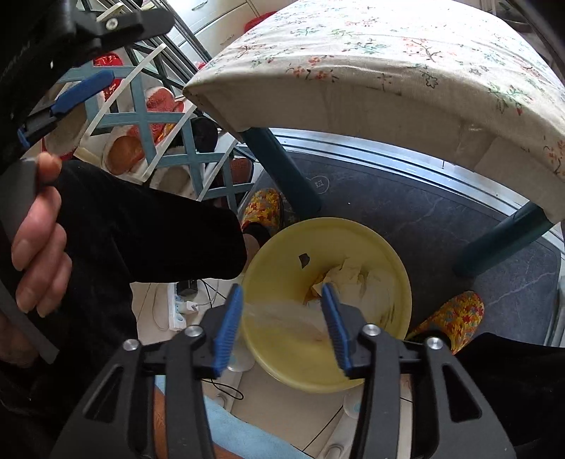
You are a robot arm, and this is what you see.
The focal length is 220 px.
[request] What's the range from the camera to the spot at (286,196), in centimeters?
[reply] In camera coordinates, the spot at (286,196) has a depth of 48.5 centimeters.
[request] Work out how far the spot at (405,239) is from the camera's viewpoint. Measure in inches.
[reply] The distance between the lens and the spot at (405,239) is 17.6 inches.
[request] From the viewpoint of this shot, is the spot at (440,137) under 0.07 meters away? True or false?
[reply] False
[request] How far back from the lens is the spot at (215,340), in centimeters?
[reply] Along the camera's viewing axis, the spot at (215,340) is 7.4 centimeters out.
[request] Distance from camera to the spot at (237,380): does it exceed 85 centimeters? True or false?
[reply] False
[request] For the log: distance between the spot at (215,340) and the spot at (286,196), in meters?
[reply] Measured in 3D, the distance from the spot at (215,340) to the spot at (286,196) is 0.433 meters.
